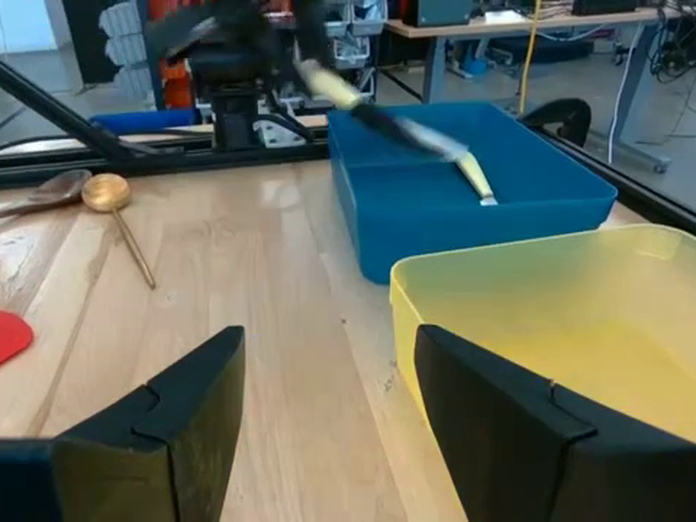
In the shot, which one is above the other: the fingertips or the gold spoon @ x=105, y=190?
the gold spoon @ x=105, y=190
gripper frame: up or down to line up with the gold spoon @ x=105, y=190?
down
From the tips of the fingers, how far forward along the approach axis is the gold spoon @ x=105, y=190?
39.3cm
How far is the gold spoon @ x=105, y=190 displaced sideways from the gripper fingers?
20.1cm left
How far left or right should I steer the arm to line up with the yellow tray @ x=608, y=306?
20.5cm right
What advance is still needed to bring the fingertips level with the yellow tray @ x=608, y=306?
18.2cm
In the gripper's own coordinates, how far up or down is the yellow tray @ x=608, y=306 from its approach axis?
8.0cm down
